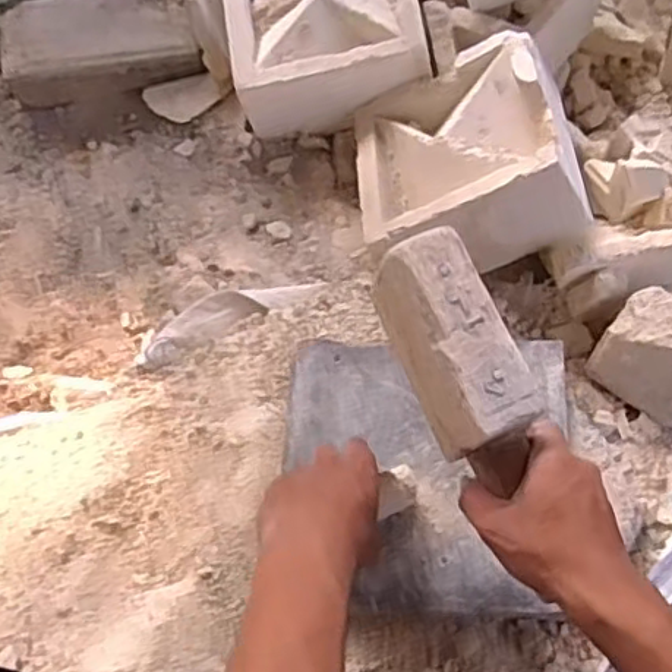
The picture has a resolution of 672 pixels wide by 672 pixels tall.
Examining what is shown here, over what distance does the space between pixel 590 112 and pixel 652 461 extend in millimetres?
429

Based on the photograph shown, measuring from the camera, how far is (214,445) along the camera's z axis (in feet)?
2.38

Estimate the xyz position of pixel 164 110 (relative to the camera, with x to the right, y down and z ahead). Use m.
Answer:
(-0.181, -0.242, 0.973)

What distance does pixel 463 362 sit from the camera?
509 millimetres

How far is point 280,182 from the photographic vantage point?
3.060 ft

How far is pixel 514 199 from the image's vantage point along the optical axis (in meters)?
0.75

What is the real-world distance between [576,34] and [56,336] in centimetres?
63.6

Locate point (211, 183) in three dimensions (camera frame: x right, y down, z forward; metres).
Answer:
(-0.128, -0.159, 0.940)

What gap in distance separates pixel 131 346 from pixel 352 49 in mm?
372

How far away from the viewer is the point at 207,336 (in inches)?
31.99

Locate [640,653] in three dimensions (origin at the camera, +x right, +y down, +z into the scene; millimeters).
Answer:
(164, 171, 415)

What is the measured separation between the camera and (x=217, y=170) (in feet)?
3.10

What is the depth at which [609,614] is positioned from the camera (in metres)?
0.43

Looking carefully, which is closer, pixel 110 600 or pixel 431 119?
pixel 110 600

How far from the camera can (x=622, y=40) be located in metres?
0.97

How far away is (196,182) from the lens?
0.94m

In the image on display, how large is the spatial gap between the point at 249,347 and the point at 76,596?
0.26 metres

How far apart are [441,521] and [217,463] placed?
7.79 inches

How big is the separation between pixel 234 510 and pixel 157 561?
0.261 feet
